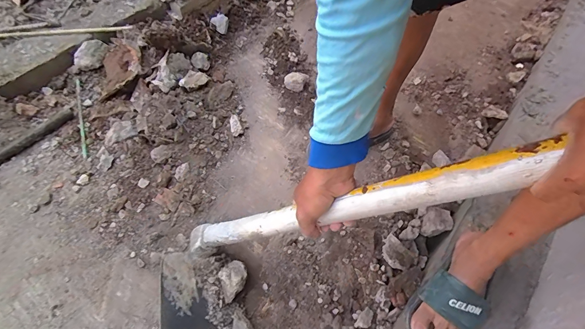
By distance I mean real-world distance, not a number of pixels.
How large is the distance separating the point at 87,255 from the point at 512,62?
1.457 meters

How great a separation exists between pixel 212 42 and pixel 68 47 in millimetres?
423

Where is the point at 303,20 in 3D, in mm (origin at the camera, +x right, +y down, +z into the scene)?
(42, -541, 1197)

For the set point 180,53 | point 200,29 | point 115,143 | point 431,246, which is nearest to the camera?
point 431,246

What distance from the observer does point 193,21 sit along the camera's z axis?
1.076m

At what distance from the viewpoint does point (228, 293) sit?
0.626 metres

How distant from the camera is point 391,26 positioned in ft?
1.043

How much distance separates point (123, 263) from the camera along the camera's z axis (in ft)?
2.310

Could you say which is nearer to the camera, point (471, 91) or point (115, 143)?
point (115, 143)

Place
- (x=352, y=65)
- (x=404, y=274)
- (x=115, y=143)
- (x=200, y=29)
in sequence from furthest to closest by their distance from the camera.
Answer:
(x=200, y=29), (x=115, y=143), (x=404, y=274), (x=352, y=65)

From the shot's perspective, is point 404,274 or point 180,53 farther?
point 180,53

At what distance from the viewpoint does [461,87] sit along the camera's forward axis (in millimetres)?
1019

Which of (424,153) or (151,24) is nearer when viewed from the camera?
(424,153)

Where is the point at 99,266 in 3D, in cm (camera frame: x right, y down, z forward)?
(-42.5, 22.4, 70.4)

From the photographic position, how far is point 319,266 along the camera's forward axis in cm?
71.9

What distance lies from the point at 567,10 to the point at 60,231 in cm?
191.4

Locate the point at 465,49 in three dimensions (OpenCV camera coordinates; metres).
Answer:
(0.637, -0.422, 1.172)

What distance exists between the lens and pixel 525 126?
34.86 inches

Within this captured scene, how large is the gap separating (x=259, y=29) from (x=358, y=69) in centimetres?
94.9

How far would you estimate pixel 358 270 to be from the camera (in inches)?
27.99

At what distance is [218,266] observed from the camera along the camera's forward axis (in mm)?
674

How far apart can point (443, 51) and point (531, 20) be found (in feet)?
1.460

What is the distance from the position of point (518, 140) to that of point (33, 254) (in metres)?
1.233
